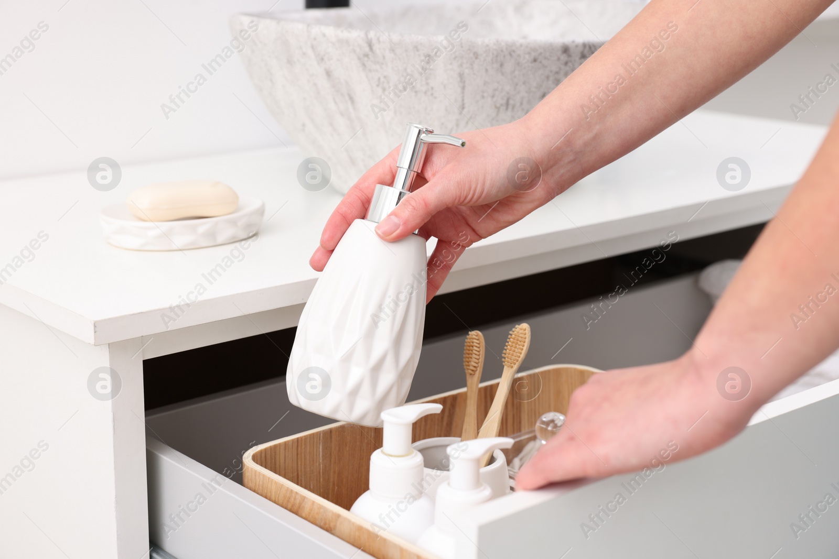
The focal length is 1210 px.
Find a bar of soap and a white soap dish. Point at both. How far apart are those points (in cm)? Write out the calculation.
Bar of soap: pixel (182, 200), depth ≈ 93.5 cm
White soap dish: pixel (180, 230), depth ≈ 93.2 cm
Difference in the image plane ≈ 2.3 cm
Depth difference = 93.5 − 93.2 = 0.3 cm
Straight-line distance = √(difference in the image plane² + depth difference²) = √(2.3² + 0.3²) = 2.3 cm
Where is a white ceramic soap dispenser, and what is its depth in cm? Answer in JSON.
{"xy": [367, 310], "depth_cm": 76.6}
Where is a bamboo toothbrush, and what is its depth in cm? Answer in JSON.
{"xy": [506, 381], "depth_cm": 85.4}
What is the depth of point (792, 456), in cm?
75.7
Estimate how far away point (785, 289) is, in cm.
60.2
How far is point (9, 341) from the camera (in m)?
0.892
